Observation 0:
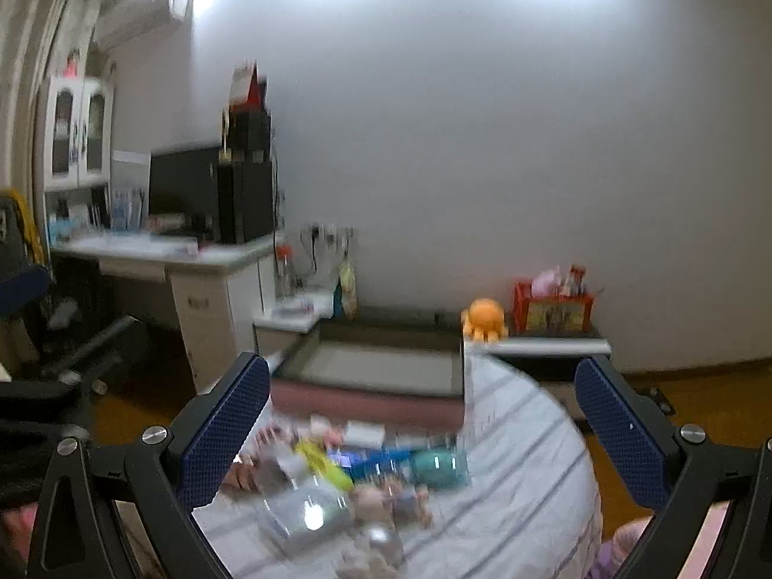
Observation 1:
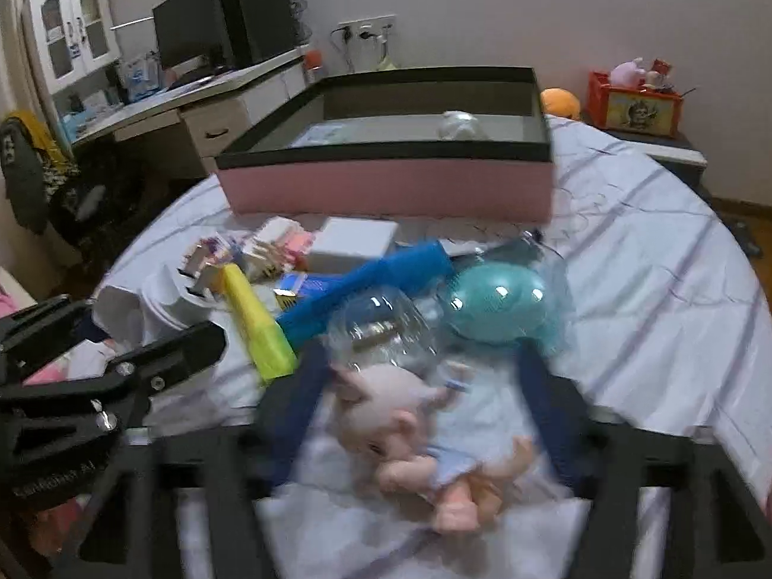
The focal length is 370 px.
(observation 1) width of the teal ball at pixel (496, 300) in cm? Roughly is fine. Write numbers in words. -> Five centimetres.
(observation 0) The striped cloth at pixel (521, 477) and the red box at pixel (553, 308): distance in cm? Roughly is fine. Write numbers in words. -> One hundred sixteen centimetres.
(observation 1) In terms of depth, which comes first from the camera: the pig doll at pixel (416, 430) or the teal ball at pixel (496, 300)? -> The pig doll.
